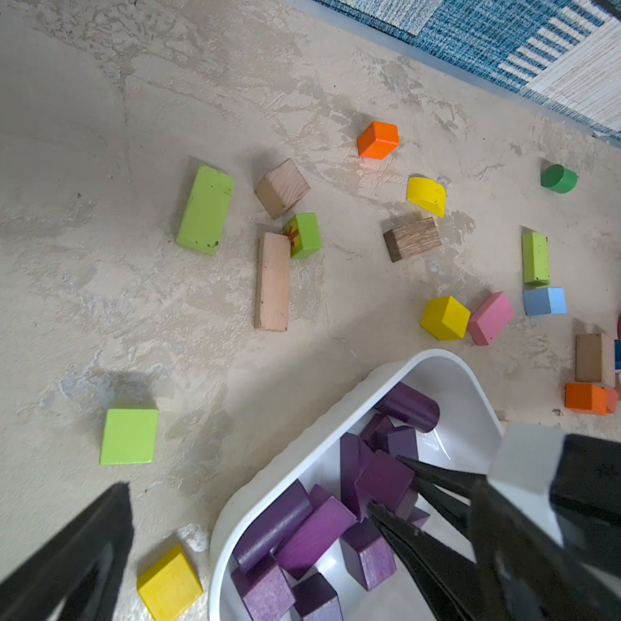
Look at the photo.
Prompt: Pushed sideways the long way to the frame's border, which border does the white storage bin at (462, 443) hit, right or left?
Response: Left

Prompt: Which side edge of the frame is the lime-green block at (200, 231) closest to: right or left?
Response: Left

